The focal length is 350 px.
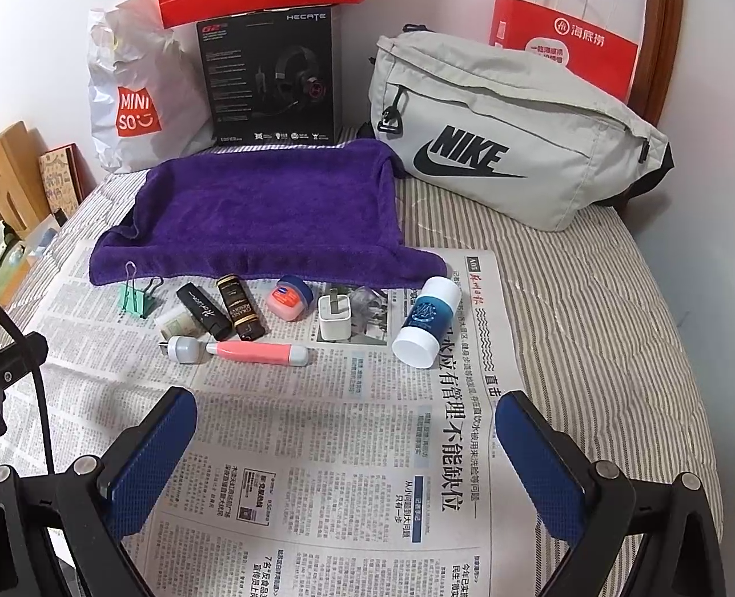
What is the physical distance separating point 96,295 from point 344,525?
35.8cm

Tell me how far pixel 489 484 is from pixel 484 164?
1.123 ft

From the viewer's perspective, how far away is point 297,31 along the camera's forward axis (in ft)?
1.263

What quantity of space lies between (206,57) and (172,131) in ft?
0.435

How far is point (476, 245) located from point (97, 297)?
443 mm

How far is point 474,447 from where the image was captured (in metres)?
0.238

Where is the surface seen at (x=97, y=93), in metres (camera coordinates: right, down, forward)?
(-0.443, -0.341, 0.380)

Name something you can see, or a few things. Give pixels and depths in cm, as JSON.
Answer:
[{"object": "clip", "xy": [137, 295], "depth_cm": 30.2}]

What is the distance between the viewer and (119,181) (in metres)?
0.484

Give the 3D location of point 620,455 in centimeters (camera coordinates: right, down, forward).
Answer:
(22.2, 13.7, 22.5)

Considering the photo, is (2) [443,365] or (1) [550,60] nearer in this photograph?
(2) [443,365]

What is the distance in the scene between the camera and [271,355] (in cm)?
27.6

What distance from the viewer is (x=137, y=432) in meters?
0.074

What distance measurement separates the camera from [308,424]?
0.803 ft

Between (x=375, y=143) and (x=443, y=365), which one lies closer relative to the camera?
(x=443, y=365)

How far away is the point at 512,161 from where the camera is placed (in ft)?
1.202

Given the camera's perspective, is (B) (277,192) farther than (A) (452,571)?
Yes

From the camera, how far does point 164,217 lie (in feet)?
1.328
